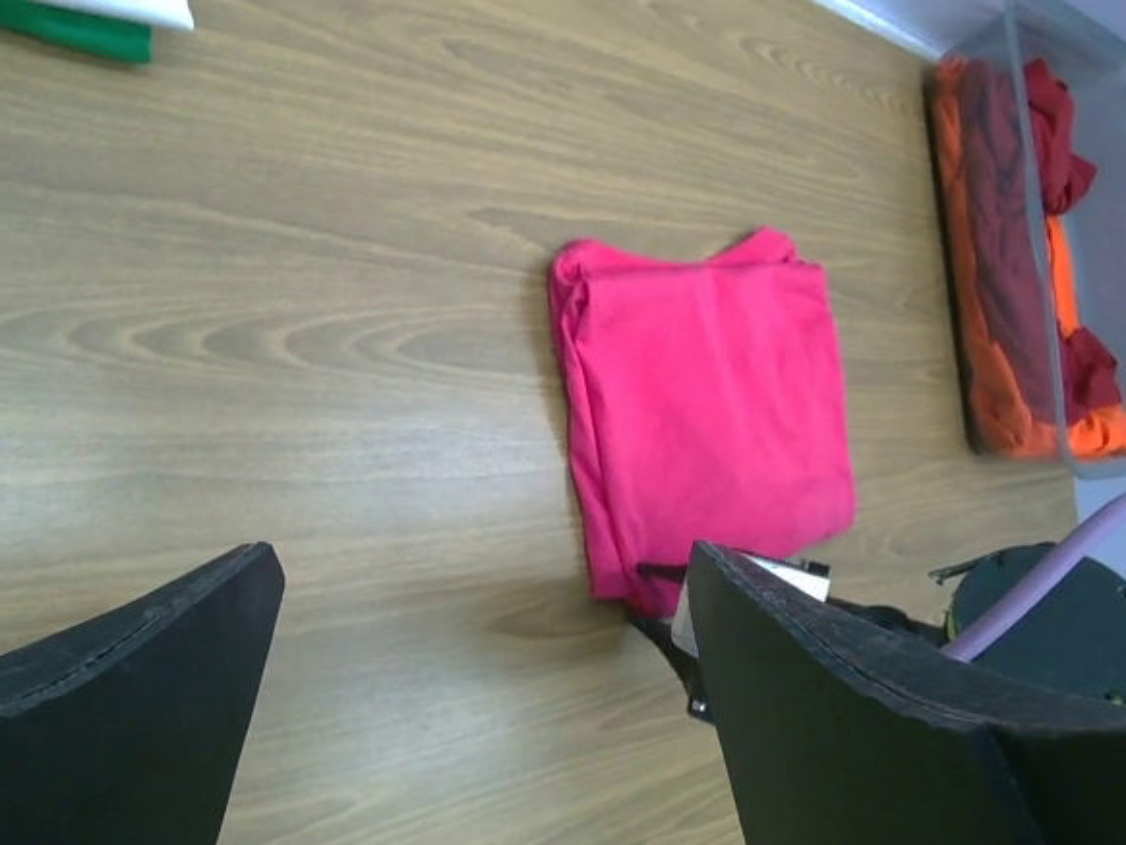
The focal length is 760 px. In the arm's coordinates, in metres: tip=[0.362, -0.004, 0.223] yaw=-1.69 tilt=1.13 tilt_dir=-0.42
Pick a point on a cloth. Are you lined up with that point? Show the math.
Cloth: at (703, 366)
Spot straight below the gripper: (239, 577)
Gap right in the picture ~ 0.266 m
Gap up in the picture ~ 0.131 m
Picture right, in the arm's axes = (cos(yaw), sin(yaw)) = (cos(-1.69), sin(-1.69)) = (-0.119, -0.993)
Picture up, in the arm's axes = (-sin(yaw), cos(yaw)) = (0.993, -0.119)
Move = gap right * picture right + gap up * picture up = 0.266 * (-0.119, -0.993) + 0.131 * (0.993, -0.119) = (0.098, -0.280) m
Goal = tip + move = (0.362, -0.004) + (0.098, -0.280) = (0.460, -0.284) m
Length of the move = sqrt(0.098**2 + (-0.280)**2) = 0.297 m
Lined up (within 0.02 m)? 0.297 >= 0.02, so no
